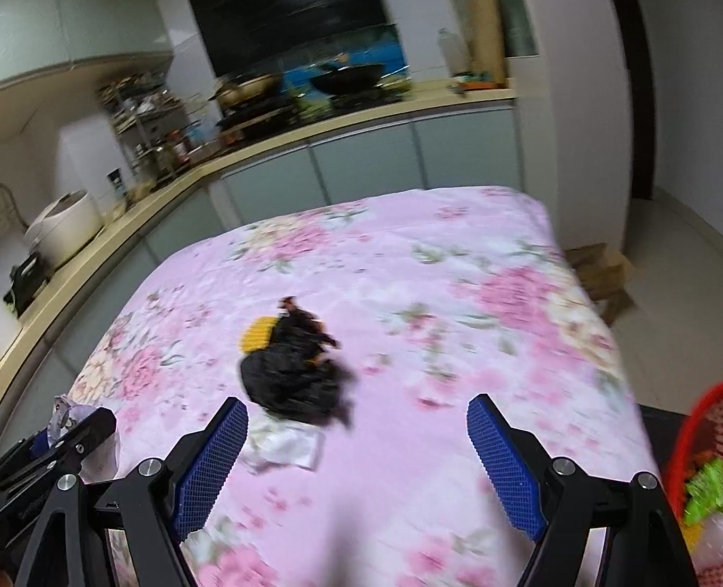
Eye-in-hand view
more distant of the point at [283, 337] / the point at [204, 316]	the point at [204, 316]
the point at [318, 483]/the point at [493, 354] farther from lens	the point at [493, 354]
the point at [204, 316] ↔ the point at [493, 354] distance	0.324 meters
